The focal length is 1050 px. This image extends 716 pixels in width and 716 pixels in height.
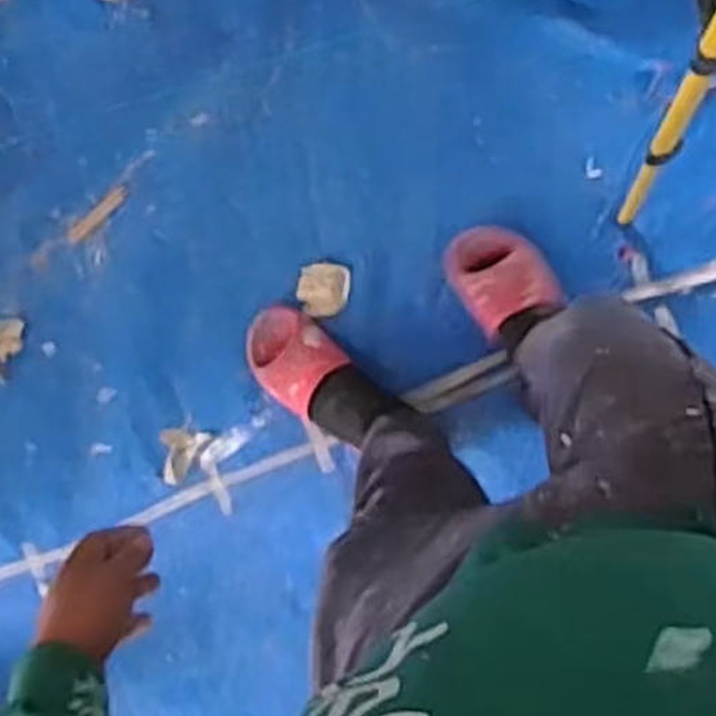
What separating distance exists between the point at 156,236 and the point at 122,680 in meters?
0.672

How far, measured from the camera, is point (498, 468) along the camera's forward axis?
5.078ft

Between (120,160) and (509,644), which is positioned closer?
(509,644)

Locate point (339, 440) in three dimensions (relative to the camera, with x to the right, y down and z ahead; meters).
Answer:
(-0.030, 0.117, 1.540)

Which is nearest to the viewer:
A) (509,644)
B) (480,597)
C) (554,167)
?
(509,644)

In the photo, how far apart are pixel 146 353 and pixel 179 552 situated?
1.013 feet

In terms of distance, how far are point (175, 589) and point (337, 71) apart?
2.648 feet

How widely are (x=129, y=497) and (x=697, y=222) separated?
90.7cm

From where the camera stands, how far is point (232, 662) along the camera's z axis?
1616 millimetres

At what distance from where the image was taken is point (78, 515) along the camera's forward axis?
1595 mm

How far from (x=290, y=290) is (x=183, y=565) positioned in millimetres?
451

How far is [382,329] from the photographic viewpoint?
154.7 centimetres

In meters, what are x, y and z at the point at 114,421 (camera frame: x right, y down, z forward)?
(-0.368, 0.094, 1.574)

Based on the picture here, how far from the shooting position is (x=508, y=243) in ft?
4.820

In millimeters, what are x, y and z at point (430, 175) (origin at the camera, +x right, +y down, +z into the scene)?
(103, -263, 1510)

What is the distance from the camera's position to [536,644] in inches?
14.87

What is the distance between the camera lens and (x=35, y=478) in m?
1.599

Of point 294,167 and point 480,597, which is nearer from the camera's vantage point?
point 480,597

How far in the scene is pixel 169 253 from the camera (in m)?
1.518

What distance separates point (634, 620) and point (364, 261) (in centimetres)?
117.3

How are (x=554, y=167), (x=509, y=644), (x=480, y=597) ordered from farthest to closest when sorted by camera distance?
(x=554, y=167) → (x=480, y=597) → (x=509, y=644)

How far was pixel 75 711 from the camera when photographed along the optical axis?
0.652 m

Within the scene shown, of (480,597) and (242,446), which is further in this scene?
(242,446)
